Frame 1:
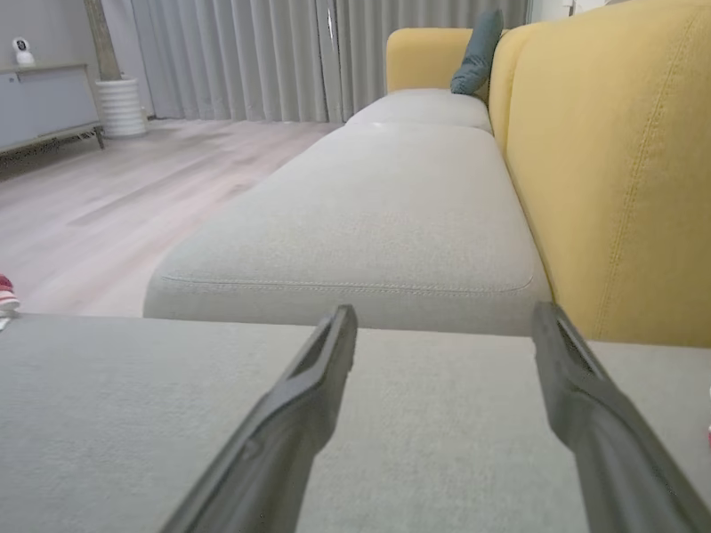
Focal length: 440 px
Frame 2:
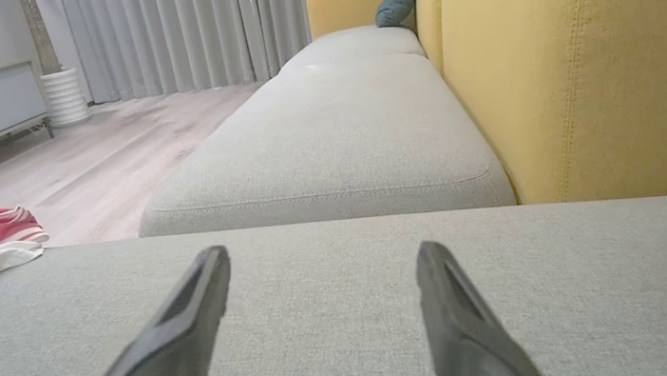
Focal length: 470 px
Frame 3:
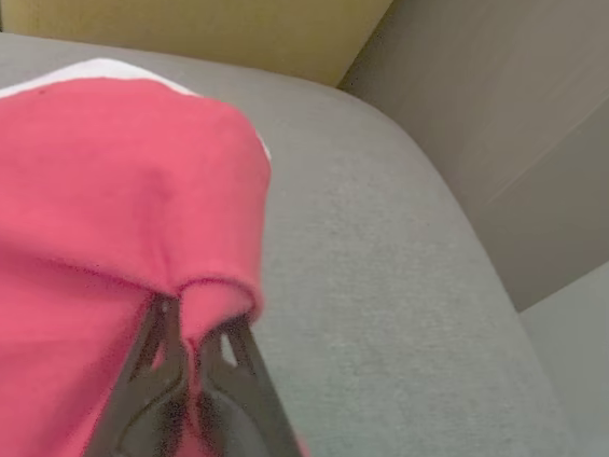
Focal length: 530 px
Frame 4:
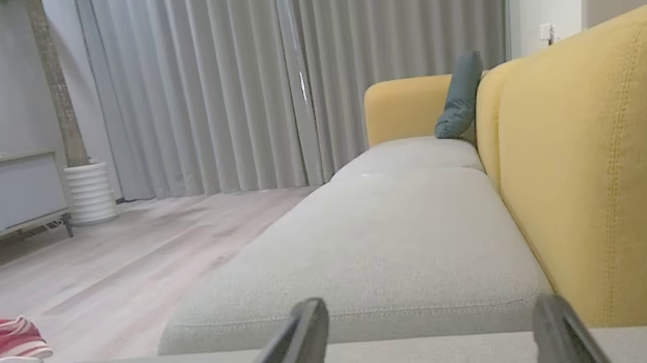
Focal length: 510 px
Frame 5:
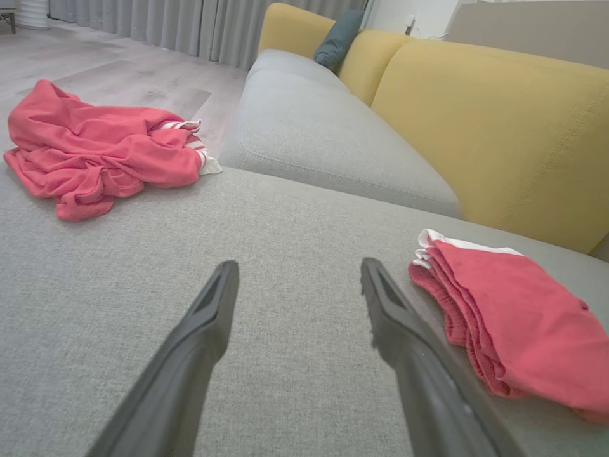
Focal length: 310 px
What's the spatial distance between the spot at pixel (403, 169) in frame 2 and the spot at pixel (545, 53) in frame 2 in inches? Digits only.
8.8
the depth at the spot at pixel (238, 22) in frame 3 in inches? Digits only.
16.2
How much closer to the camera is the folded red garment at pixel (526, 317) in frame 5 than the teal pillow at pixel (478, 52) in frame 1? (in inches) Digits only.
74.6
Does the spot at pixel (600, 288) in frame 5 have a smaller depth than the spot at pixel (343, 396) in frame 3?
Nope
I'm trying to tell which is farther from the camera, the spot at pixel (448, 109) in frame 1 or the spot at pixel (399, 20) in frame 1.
spot at pixel (399, 20) in frame 1
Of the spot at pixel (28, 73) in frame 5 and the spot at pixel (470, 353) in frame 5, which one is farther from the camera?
spot at pixel (28, 73) in frame 5
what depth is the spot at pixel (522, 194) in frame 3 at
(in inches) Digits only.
17.0
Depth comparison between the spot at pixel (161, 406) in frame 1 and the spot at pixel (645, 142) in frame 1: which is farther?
spot at pixel (645, 142) in frame 1
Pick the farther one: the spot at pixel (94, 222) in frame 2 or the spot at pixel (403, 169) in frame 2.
spot at pixel (94, 222) in frame 2
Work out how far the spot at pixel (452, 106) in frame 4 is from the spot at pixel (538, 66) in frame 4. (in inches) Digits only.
61.5
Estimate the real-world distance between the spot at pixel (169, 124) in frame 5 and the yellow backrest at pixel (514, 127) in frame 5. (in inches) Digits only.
28.2
